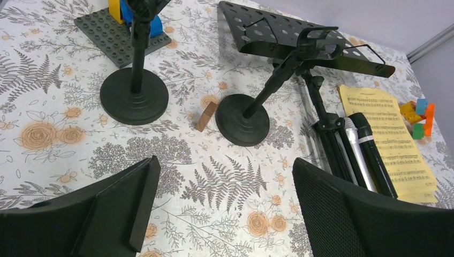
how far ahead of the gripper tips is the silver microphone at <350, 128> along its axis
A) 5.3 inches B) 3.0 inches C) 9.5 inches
C)
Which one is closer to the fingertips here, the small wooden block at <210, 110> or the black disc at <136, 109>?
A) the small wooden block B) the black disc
A)
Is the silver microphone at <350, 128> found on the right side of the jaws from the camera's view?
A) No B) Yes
B)
